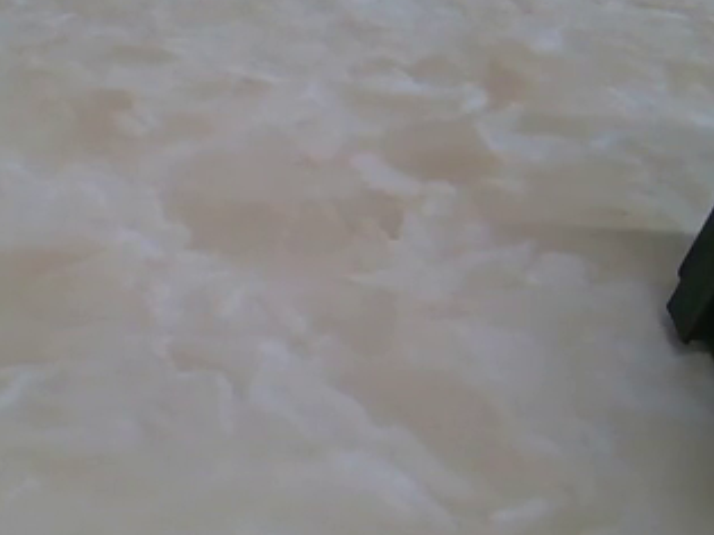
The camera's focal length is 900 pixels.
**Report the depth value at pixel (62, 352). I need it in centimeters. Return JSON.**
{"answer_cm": 20.9}

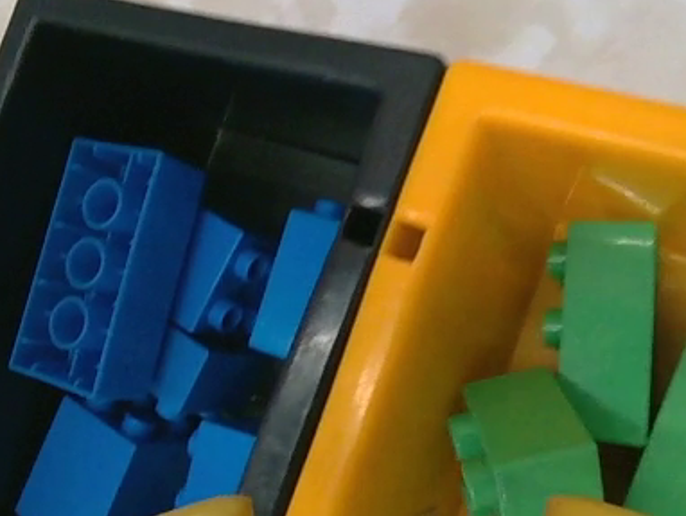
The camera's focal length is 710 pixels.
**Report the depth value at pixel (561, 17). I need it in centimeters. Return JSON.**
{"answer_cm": 20.2}

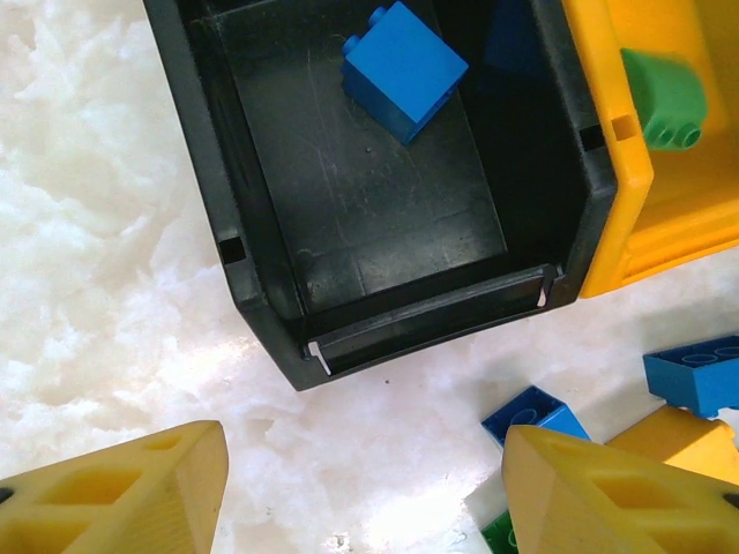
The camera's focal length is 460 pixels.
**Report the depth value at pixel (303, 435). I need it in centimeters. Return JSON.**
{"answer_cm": 21.2}

